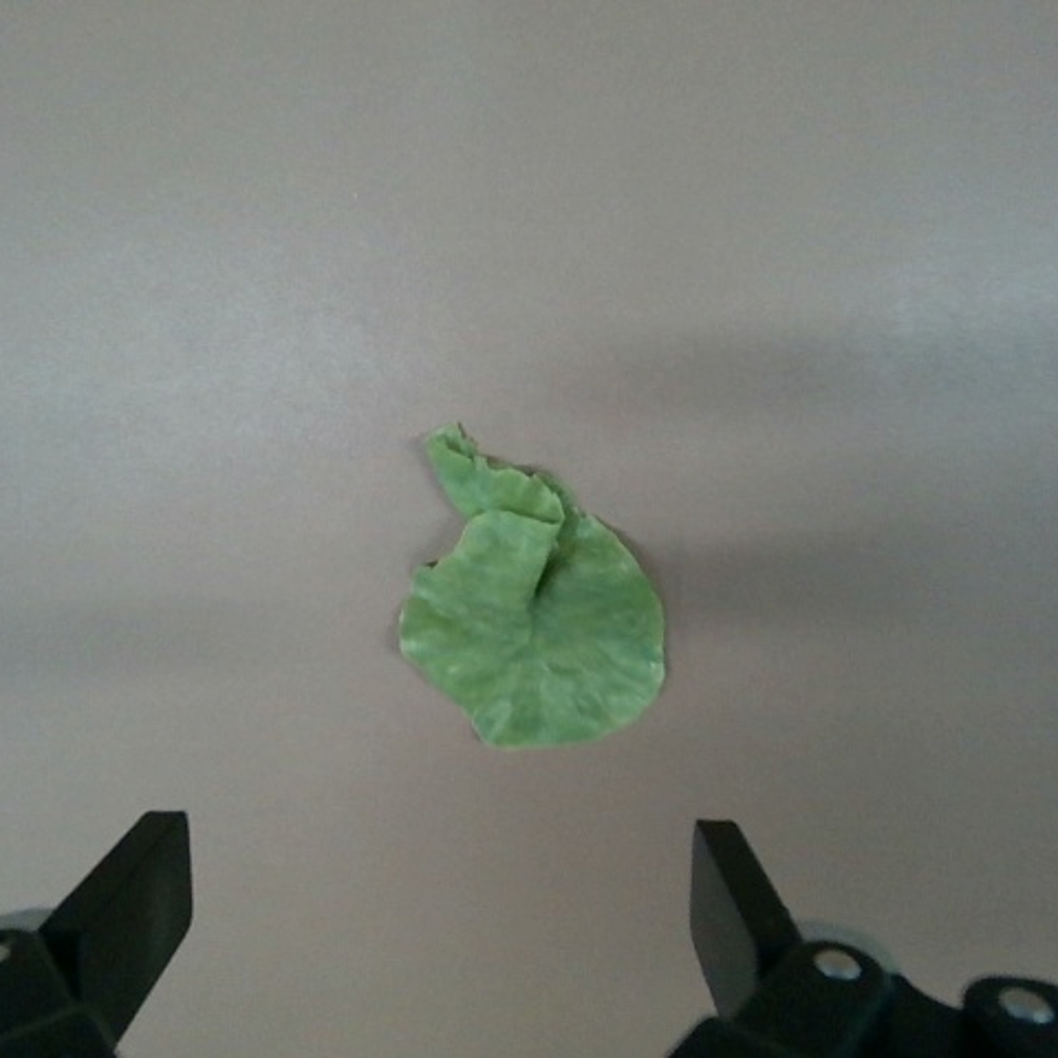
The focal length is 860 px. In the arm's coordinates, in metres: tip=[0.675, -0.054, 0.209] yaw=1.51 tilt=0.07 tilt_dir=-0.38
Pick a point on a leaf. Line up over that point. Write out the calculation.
Leaf: at (536, 622)
Where the gripper would land: (482, 610)
Error right in the image ≈ 0.022 m
Error up in the image ≈ -0.007 m
Image right, in the arm's axes = (cos(yaw), sin(yaw)) = (cos(1.51), sin(1.51)) = (0.061, 0.998)
Image up, in the arm's axes = (-sin(yaw), cos(yaw)) = (-0.998, 0.061)
Move = error right × image right + error up × image up = 0.022 × (0.061, 0.998) + (-0.007) × (-0.998, 0.061) = (0.008, 0.022) m
Target = tip + move = (0.675, -0.054) + (0.008, 0.022) = (0.683, -0.032) m
Distance to move = √(0.008² + 0.022²) = 0.023 m
Lined up to begin with (within 0.02 m)? 0.023 ≥ 0.02, so no
